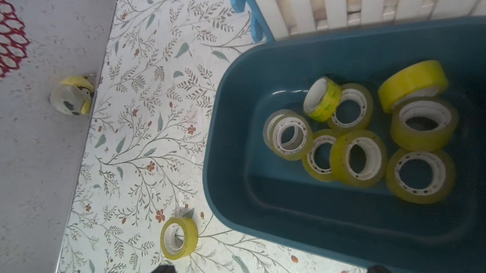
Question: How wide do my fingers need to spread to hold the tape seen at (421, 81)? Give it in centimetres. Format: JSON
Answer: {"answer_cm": 2.3}

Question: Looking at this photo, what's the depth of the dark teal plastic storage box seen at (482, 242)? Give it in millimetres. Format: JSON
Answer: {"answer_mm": 151}

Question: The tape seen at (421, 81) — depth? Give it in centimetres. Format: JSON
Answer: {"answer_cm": 16.0}

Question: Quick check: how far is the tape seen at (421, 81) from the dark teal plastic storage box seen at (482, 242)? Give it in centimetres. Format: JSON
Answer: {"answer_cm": 12.0}

